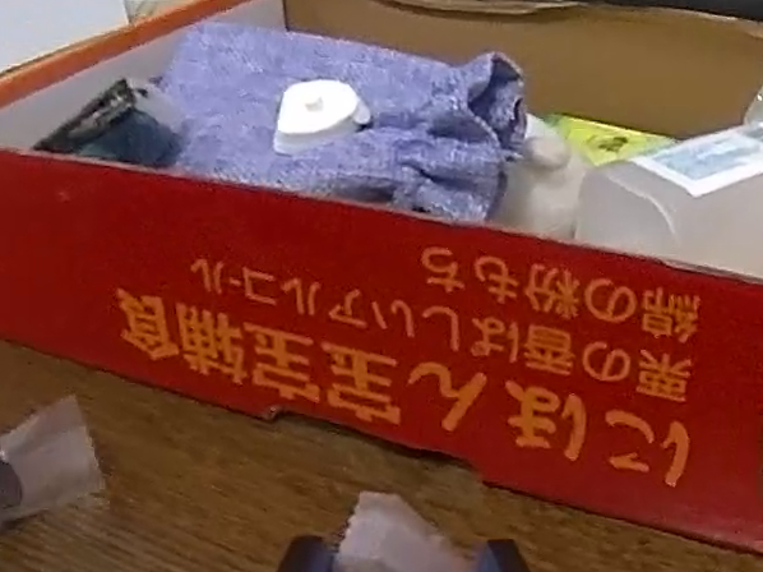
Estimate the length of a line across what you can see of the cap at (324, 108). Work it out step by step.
True size ~ 2.7 cm
Opposite edges: (276, 125), (359, 97)
Size in pixels = sqrt((359 - 276)**2 + (125 - 97)**2) = 88 px
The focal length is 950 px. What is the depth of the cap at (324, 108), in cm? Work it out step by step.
Distance = focal length * true size / size in pixels = 950 * 2.7 / 88 = 29.1 cm
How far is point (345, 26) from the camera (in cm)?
43.2
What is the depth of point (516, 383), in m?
0.209
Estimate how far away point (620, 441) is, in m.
0.206
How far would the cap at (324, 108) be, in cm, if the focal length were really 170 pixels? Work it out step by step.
Distance = focal length * true size / size in pixels = 170 * 2.7 / 88 = 5.2 cm
